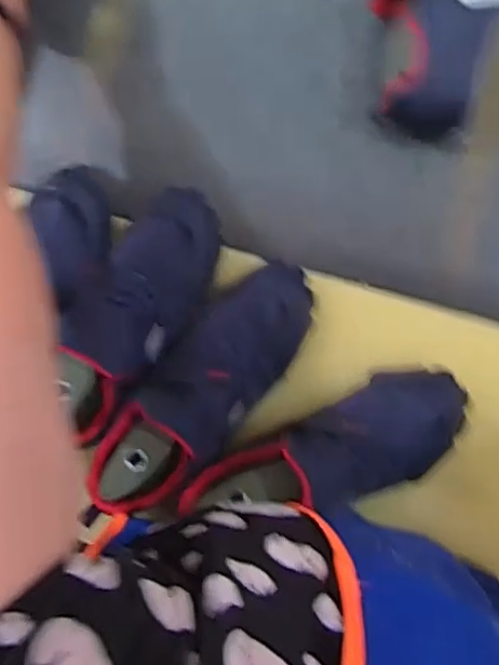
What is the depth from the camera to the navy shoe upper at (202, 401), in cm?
52.0
